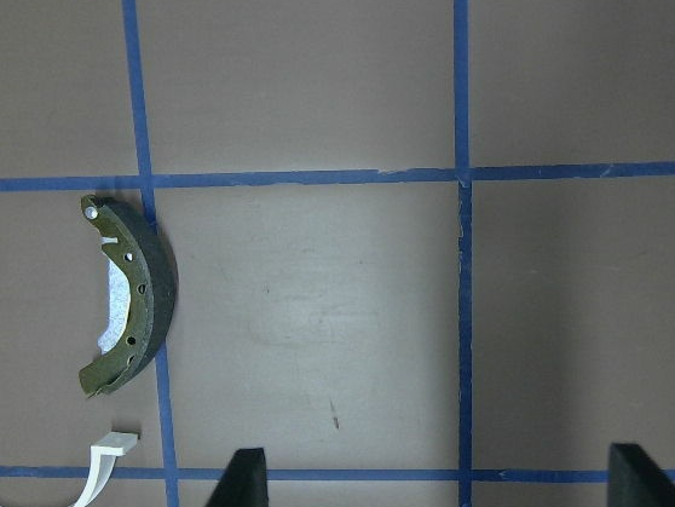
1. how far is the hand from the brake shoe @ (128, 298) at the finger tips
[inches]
13.5 inches.
